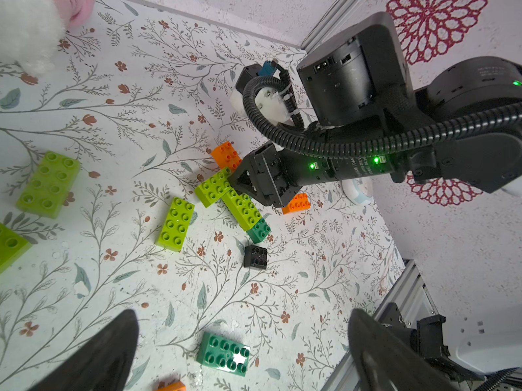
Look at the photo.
(1) With view-space z negative in front of the camera, would the orange oblong studded brick located at 300,204 or the oblong lime green studded brick located at 170,240 have a z of greater magnitude? Answer the oblong lime green studded brick located at 170,240 or the orange oblong studded brick located at 300,204.
Solution: The orange oblong studded brick.
(2) Imagine walking toward the camera from a point far beyond both objects along its line of sight. Which would you reach first, the oblong lime green studded brick located at 170,240 or the orange oblong studded brick located at 300,204?
Solution: The orange oblong studded brick.
(3) If the column index for the oblong lime green studded brick located at 170,240 were accidentally copied from the orange oblong studded brick located at 300,204, would it be too large or too small, with columns numbered left to right?
Solution: Too large.
(4) Do you disagree or agree: the gripper isn't to the left of the orange oblong studded brick located at 300,204 in the wrist camera image.
Solution: Disagree.
